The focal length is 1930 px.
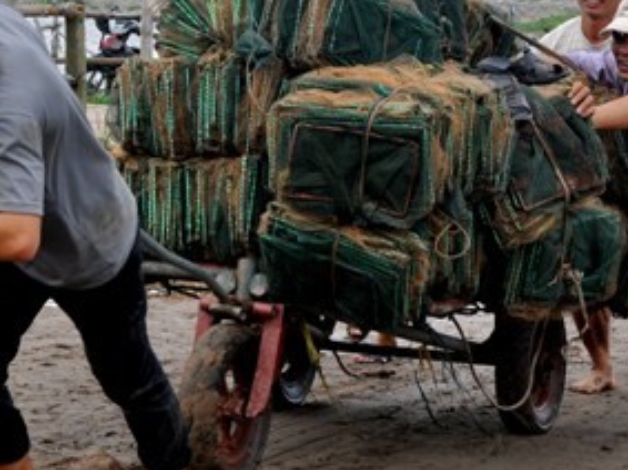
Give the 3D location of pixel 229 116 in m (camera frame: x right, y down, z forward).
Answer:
(-0.30, -0.42, 6.83)

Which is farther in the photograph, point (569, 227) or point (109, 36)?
point (109, 36)

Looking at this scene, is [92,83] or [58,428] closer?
[58,428]

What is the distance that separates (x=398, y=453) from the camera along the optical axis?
24.3ft

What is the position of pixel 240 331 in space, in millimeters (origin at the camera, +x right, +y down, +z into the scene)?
(-252, 332, 6651)

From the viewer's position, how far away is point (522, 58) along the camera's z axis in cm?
760

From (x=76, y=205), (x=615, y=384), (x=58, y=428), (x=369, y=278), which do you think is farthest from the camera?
(x=615, y=384)

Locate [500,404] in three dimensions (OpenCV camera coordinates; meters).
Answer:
(0.72, 0.65, 7.56)

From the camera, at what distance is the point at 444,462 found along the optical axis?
7.31 metres

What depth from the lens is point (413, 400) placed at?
8.68m

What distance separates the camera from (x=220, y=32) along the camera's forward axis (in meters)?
7.00

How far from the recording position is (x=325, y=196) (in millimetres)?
6348

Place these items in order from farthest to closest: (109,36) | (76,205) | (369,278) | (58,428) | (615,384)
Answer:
(109,36), (615,384), (58,428), (369,278), (76,205)

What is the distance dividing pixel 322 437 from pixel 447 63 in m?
1.55

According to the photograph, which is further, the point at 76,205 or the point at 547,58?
the point at 547,58

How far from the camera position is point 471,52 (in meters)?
7.93

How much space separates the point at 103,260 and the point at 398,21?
7.02 feet

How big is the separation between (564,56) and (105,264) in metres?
3.18

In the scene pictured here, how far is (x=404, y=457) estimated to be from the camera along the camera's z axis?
7335 mm

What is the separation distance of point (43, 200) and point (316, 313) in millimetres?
1945

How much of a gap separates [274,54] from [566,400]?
108 inches

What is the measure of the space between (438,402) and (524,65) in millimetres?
1770

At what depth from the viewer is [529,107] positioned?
6995 millimetres
